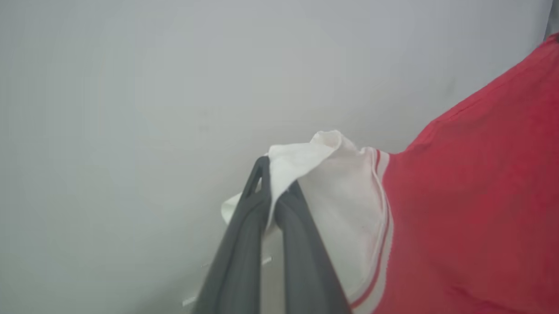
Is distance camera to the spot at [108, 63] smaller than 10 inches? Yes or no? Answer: no
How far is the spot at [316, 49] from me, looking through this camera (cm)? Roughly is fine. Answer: 45 centimeters
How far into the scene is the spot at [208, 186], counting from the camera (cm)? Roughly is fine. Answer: 47 centimeters
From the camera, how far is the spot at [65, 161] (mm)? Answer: 342 millimeters
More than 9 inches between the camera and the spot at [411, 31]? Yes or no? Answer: yes
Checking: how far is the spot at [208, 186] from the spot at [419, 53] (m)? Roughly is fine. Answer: 0.58 meters
